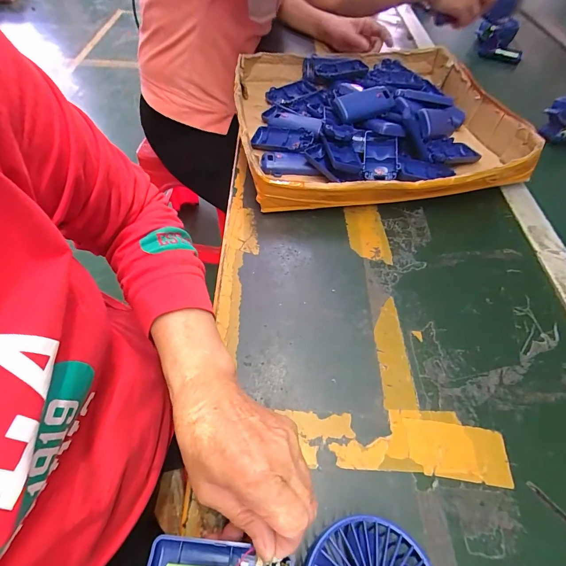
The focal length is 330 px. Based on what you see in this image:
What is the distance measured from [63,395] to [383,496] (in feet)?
0.817

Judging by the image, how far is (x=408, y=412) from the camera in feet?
1.008

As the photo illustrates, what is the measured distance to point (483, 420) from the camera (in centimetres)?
30.7

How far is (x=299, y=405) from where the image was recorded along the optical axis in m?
0.309

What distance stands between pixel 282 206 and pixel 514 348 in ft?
1.009

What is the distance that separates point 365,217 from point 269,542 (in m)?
0.368

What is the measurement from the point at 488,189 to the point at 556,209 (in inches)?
11.54

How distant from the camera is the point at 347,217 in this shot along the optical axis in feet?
1.465

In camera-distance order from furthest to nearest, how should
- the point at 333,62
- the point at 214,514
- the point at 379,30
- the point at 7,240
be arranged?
the point at 379,30, the point at 333,62, the point at 214,514, the point at 7,240

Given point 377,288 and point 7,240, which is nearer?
point 7,240

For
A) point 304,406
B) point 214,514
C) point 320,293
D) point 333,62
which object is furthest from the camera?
point 333,62

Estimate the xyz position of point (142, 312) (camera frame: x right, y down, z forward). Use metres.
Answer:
(-0.117, 0.025, 0.279)

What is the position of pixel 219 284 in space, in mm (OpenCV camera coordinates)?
(-73, 2, 380)

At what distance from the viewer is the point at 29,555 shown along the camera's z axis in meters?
0.230

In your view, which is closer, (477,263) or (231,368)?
(231,368)

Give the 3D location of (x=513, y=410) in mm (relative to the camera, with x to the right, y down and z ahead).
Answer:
(216, 119, 312)

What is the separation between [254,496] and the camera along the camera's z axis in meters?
0.193

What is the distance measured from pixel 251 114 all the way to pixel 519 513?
59.5 centimetres

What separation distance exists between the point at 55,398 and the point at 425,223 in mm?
437

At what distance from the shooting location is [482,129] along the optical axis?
530 mm

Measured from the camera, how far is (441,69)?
1.952ft

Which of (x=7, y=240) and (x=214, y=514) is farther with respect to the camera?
(x=214, y=514)

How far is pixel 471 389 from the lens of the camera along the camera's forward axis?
1.057 feet
